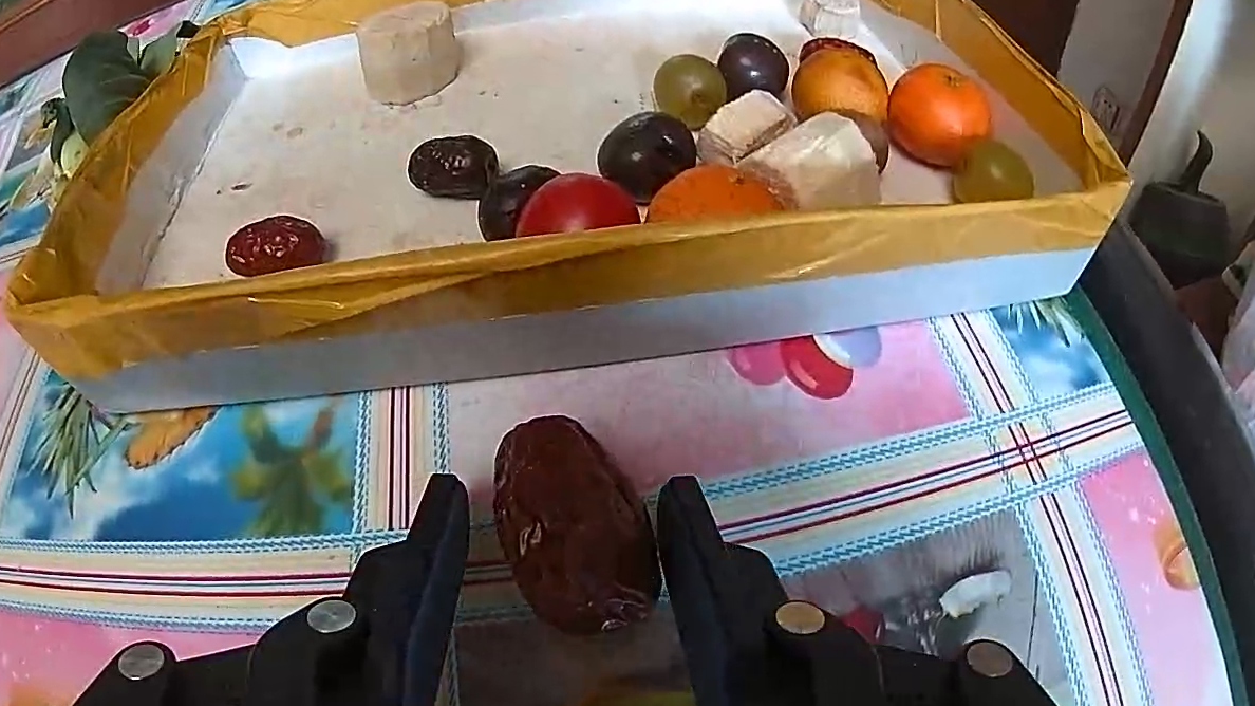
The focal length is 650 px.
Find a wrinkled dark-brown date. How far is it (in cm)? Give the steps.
Location: (573, 525)
Edge pixels: (502, 548), (643, 501)
Size in the image = sqrt((643 - 502)^2 + (548 - 501)^2) = 149 px
Actual size ≈ 2.6 cm
Depth = focal length * actual size / size in the image = 650 * 2.6 / 149 = 11.3 cm
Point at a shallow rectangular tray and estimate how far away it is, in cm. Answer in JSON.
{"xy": [315, 296], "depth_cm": 11.4}
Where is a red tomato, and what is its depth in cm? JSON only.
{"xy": [576, 205], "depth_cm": 14.3}
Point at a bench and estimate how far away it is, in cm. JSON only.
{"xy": [936, 428], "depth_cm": 13.0}
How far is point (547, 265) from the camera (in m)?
0.113
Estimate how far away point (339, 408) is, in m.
0.152
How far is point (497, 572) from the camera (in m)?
0.123
